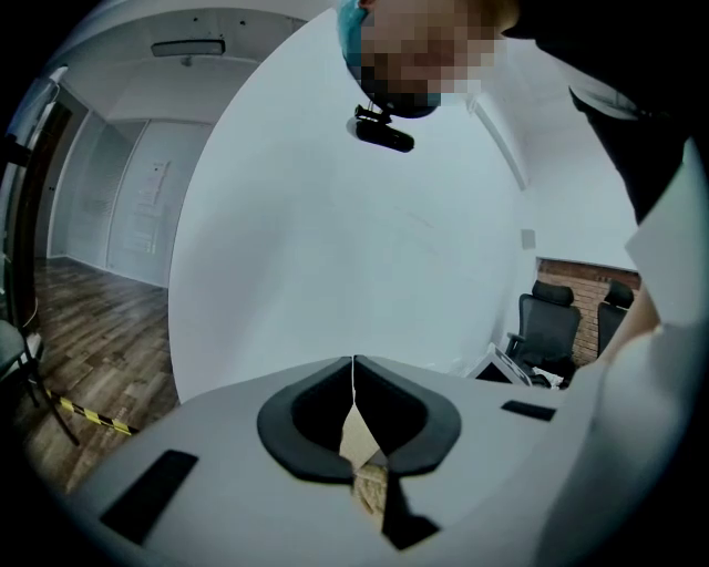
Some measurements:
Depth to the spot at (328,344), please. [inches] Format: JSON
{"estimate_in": 18.3}
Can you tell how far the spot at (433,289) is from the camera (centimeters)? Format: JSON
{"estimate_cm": 61.7}
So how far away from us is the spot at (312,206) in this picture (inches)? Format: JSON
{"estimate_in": 15.4}
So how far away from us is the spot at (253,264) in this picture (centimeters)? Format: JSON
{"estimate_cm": 35.6}
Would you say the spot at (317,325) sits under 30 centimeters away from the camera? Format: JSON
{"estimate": false}
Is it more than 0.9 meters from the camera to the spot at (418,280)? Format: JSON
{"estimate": false}
